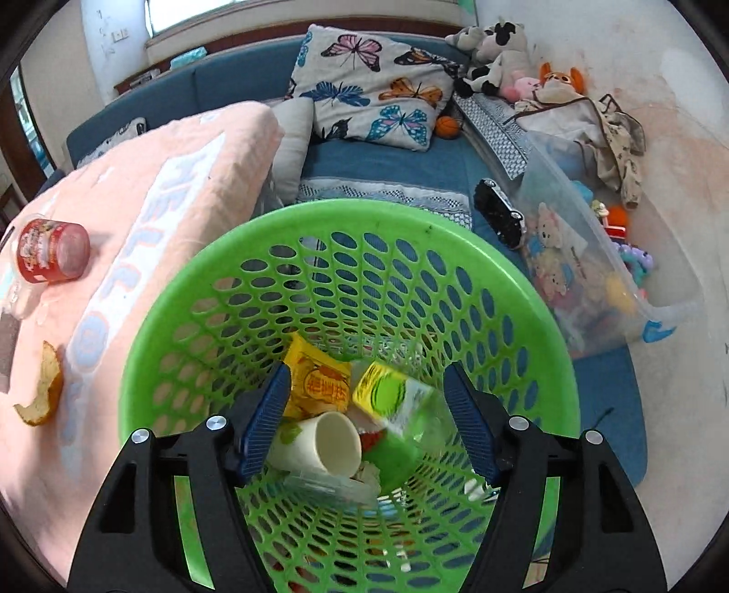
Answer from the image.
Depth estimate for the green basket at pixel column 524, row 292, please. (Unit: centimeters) 15.2 cm.
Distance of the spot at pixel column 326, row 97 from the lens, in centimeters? 79.0 cm.
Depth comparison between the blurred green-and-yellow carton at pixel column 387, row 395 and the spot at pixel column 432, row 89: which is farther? The spot at pixel column 432, row 89.
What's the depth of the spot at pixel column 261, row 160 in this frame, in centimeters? 31.2 cm.
